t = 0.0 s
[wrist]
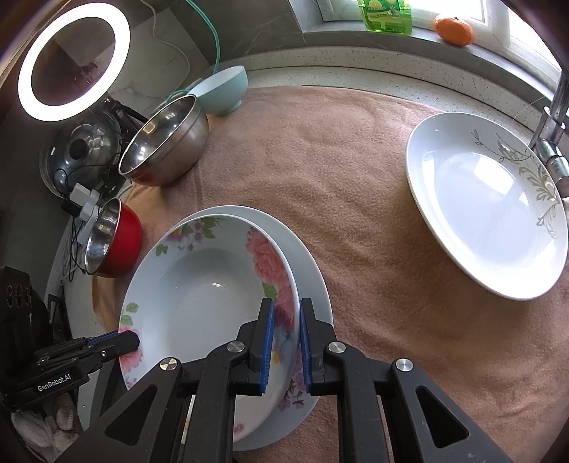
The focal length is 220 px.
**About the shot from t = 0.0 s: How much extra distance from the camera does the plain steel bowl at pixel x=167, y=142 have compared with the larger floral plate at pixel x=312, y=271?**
Approximately 5.7 cm.

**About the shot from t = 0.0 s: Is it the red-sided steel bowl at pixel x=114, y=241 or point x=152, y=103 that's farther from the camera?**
Point x=152, y=103.

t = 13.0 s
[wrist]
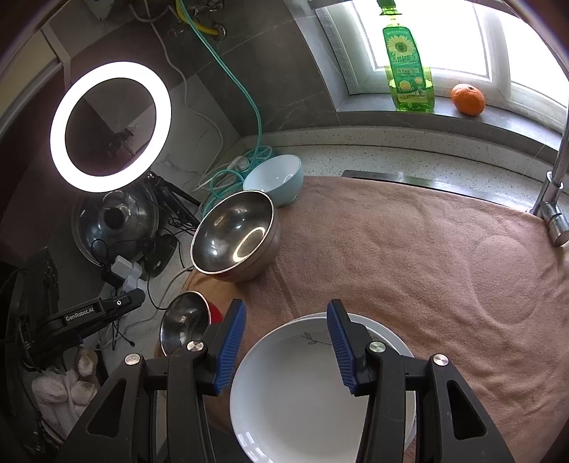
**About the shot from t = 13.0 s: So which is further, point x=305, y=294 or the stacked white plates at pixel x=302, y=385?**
Point x=305, y=294.

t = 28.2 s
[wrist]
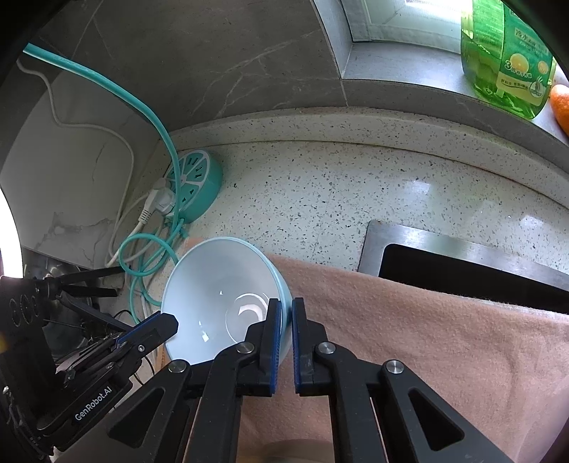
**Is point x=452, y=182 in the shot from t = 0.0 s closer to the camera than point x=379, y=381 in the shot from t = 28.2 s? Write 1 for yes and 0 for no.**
0

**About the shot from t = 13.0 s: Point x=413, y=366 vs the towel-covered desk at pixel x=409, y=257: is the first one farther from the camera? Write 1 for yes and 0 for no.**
0

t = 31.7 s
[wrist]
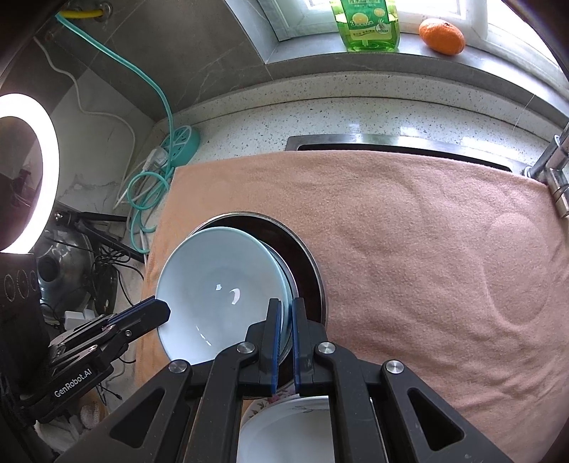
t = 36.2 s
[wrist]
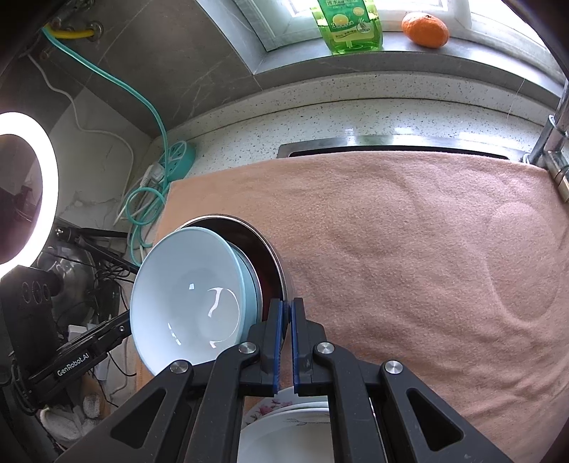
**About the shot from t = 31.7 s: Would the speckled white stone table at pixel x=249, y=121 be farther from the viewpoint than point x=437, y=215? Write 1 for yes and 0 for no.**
1

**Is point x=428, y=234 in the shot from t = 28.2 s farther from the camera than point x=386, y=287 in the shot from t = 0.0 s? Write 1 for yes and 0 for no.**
1

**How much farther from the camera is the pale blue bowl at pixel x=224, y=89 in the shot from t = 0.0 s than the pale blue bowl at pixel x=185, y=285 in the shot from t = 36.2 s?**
8.6 cm.

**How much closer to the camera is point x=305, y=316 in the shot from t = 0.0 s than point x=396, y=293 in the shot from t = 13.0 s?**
12.2 cm.

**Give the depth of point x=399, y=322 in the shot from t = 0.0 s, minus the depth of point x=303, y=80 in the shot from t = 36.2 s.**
-15.7 cm.

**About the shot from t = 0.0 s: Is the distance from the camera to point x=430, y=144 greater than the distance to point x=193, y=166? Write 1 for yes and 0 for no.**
0

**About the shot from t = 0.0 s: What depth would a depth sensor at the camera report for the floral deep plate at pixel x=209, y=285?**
Approximately 17.8 cm.

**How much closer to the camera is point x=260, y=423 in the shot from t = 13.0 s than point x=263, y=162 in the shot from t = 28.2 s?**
9.1 cm.

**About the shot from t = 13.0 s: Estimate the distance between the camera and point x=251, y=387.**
Approximately 20.8 cm.

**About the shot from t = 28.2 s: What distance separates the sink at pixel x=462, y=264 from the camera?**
Approximately 15.4 cm.

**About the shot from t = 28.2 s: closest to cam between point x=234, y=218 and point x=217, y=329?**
Point x=217, y=329.

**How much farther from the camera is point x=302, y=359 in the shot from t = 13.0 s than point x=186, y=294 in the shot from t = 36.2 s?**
6.2 cm.

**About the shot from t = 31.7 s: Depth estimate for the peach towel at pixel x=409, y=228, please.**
Approximately 18.4 cm.

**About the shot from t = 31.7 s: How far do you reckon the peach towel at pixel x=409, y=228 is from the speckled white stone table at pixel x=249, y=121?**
Approximately 33.5 cm.

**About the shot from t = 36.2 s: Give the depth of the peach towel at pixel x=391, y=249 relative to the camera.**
Approximately 17.4 cm.

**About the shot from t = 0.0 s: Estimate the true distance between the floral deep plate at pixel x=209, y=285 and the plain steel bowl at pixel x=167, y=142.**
Approximately 15.8 cm.

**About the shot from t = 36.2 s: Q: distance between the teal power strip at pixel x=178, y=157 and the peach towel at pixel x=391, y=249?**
Approximately 42.4 cm.

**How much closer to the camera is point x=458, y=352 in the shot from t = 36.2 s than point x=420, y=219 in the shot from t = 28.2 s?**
6.2 cm.

